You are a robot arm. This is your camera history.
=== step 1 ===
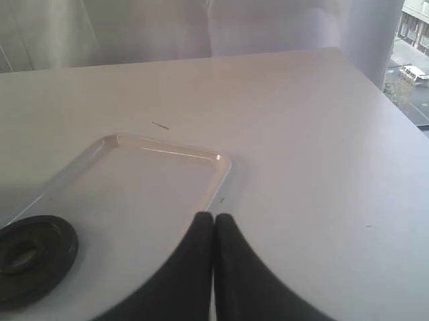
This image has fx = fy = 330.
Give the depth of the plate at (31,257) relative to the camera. ~31 cm
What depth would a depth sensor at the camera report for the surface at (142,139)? ~45 cm
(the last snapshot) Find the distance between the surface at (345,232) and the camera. ~30 cm
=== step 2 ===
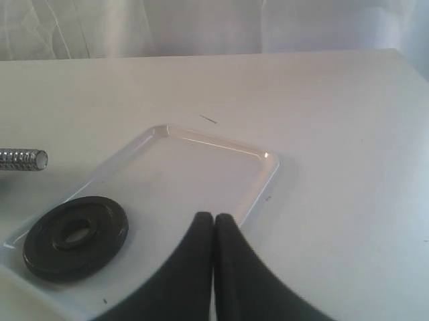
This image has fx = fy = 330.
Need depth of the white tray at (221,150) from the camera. ~42 cm
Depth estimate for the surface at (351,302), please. ~25 cm
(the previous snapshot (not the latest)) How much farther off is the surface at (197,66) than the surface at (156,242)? ~35 cm
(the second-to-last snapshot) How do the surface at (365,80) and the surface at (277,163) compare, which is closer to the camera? the surface at (277,163)
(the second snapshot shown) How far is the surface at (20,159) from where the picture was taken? ~34 cm
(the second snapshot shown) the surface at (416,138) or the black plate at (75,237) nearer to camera the black plate at (75,237)
